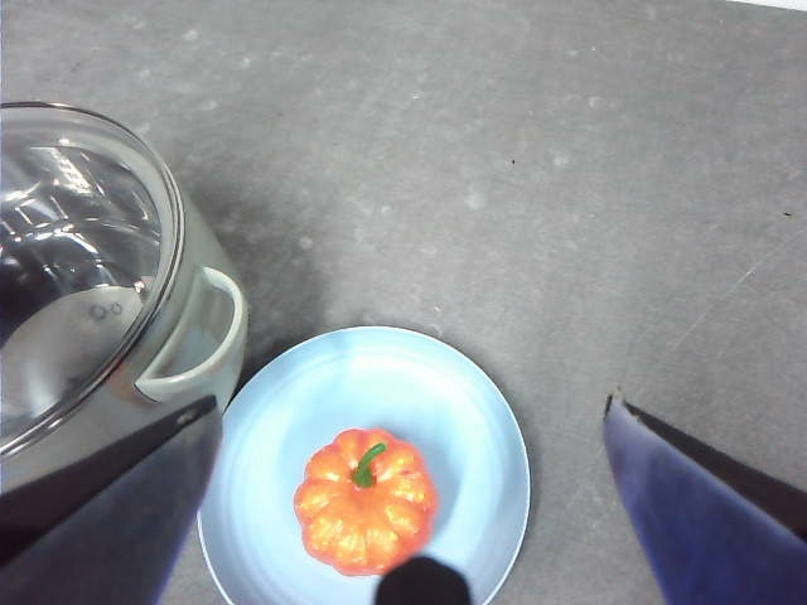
Query: Q: in the end effector's frame, how should the end effector translate to align with the blue plate at column 481, row 417? Report lengths in centimeters. Reply in plain English.
Result: Depth aside, aligning with the blue plate at column 481, row 417 needs a move of 4.5 cm right and 13.6 cm down.
Query: Along the gripper's forward direction, how far do the fingertips have left to the blue plate at column 481, row 417? Report lengths in centimeters. Reply in plain English.
Result: Counting only the direction the gripper points, the blue plate at column 481, row 417 is ahead of the jaw tips by 20.8 cm.
